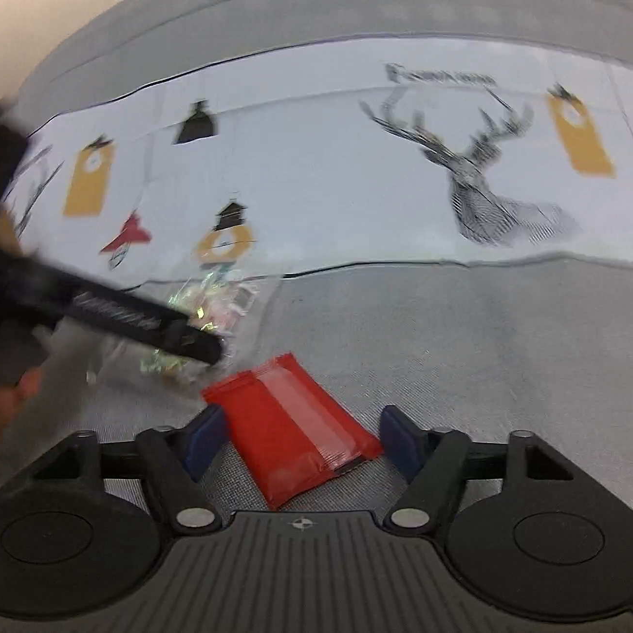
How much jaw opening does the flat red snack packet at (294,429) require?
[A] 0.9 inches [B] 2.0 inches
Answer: B
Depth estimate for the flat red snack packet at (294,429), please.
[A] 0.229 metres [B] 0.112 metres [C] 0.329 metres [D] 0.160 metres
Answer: D
